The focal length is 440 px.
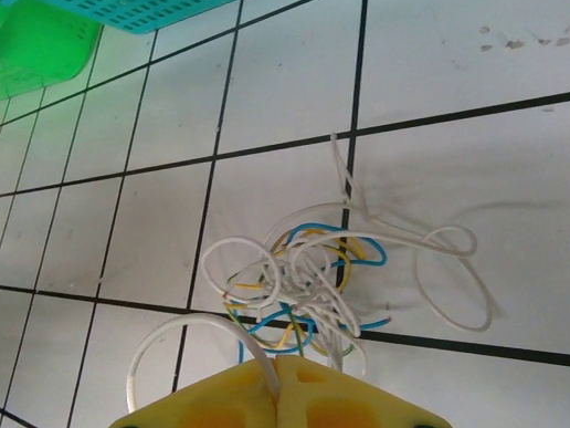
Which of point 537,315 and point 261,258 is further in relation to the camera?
point 261,258

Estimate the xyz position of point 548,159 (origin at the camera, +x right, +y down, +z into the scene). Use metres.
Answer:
(0.102, -0.021, 0.173)

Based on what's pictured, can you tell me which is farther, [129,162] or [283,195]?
[129,162]

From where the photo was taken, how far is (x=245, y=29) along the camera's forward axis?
30.5 centimetres

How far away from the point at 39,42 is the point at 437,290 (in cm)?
40.0

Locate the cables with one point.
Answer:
(309, 271)

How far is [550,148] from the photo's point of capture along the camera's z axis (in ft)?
0.57

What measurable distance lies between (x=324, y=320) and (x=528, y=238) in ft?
0.28

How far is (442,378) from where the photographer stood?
17.2 centimetres

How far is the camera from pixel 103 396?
0.28m

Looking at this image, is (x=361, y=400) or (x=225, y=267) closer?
(x=361, y=400)

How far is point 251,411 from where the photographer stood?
0.07 meters

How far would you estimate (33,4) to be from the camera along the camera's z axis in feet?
1.21

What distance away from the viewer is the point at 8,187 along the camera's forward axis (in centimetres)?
47.1

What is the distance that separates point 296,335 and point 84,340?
190 mm

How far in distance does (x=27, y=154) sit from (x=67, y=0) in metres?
0.21

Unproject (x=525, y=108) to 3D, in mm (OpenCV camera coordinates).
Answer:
(99, -43, 184)

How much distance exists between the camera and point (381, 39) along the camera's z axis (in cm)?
23.6
